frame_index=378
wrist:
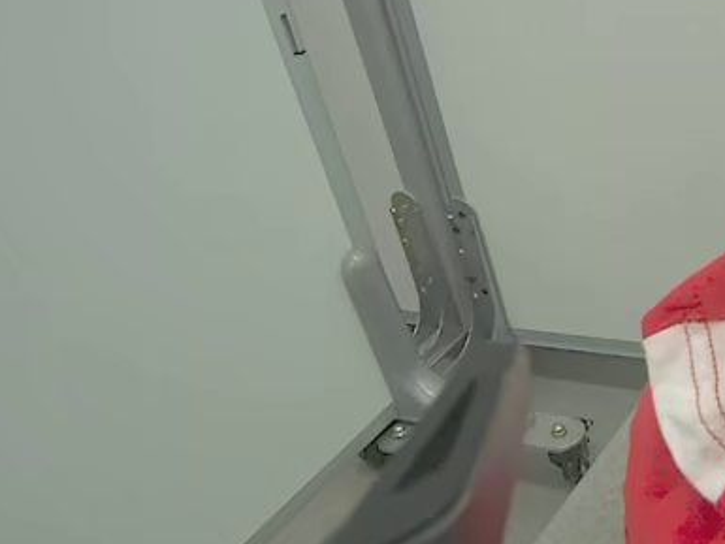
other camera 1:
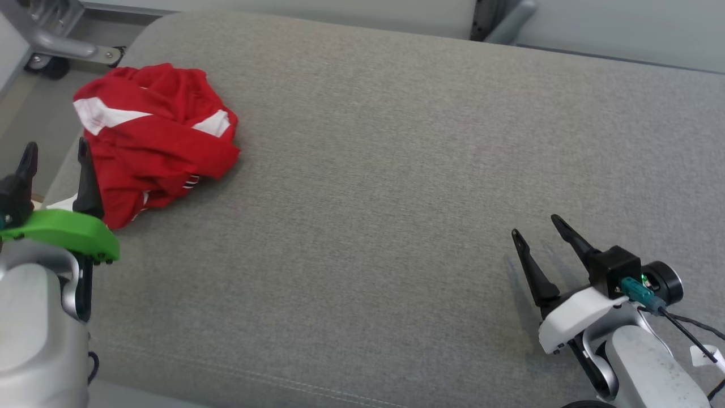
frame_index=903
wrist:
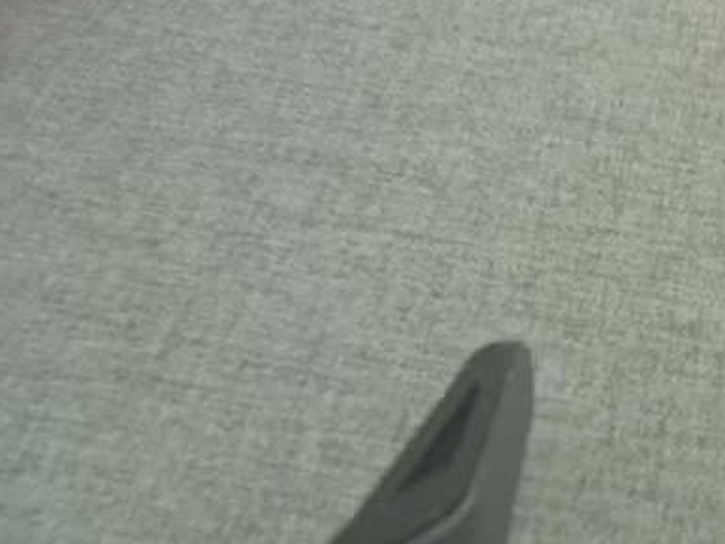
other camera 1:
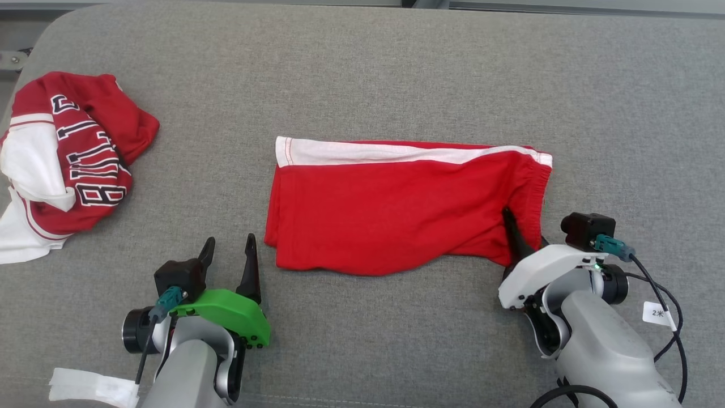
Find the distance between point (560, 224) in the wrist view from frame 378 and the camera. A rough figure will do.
Roughly 89 cm
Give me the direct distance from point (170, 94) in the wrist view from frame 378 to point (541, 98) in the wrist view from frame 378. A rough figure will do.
Roughly 30 cm
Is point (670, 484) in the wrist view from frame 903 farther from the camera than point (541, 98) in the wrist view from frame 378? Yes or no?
No
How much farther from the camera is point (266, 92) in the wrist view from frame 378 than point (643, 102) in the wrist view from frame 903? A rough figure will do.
68 cm
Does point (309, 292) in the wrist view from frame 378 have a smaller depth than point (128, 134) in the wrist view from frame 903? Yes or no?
No
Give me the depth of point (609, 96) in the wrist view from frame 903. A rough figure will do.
Roughly 15 cm
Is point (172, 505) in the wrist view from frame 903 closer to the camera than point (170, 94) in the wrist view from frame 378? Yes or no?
Yes
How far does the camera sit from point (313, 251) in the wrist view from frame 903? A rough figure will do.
Roughly 14 cm
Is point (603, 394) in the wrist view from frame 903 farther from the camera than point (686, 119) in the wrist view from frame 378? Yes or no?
No
